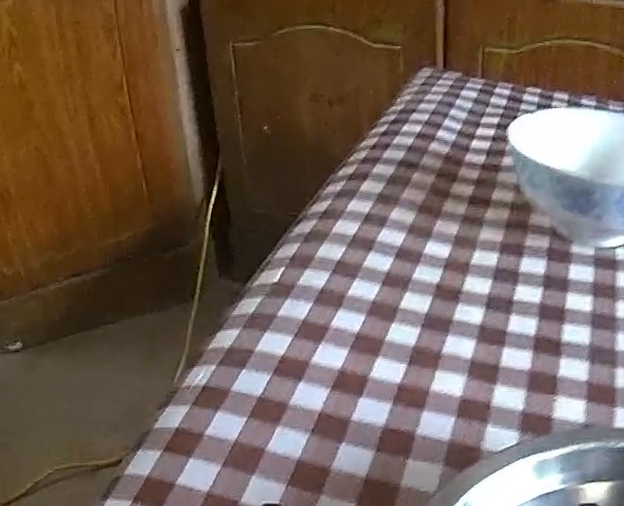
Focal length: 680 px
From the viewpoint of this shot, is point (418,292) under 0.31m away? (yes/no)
No
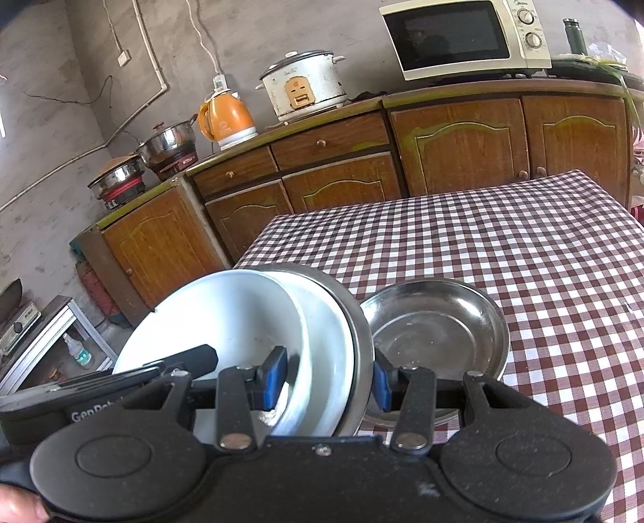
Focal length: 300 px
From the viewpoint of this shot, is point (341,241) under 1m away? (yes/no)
Yes
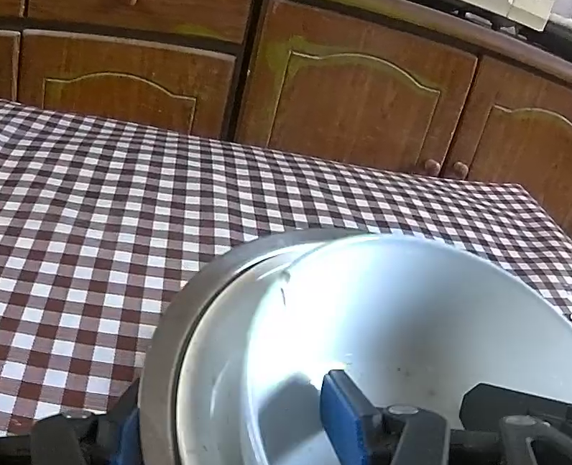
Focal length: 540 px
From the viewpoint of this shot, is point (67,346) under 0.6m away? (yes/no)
Yes
